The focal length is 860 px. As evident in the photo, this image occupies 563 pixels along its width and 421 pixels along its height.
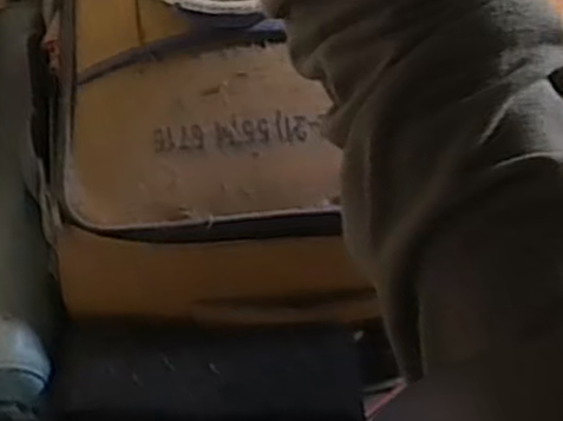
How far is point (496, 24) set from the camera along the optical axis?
0.237m

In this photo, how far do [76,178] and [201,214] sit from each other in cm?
10.9

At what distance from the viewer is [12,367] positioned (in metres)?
0.694

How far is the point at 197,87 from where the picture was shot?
0.715 metres

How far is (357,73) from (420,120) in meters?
0.028

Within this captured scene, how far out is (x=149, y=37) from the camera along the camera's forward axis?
72.7 centimetres

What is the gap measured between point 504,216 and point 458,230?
14 mm

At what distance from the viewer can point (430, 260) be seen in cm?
24.7

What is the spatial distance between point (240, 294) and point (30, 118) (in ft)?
0.871

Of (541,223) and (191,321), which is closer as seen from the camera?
(541,223)

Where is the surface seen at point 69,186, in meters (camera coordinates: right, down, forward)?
(-0.177, -0.020, 0.706)

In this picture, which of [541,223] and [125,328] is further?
[125,328]

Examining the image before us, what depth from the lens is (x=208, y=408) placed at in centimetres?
75.0

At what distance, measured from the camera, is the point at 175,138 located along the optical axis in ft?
2.335

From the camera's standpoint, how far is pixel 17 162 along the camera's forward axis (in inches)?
30.84

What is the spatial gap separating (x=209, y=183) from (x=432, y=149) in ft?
1.577

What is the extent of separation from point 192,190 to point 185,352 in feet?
0.458

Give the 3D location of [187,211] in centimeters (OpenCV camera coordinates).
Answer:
(-7.7, 0.1, 69.6)

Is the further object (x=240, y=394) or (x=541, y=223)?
(x=240, y=394)

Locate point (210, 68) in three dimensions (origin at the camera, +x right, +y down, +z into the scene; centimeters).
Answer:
(-6.0, -12.0, 71.5)

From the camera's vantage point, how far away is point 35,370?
712mm
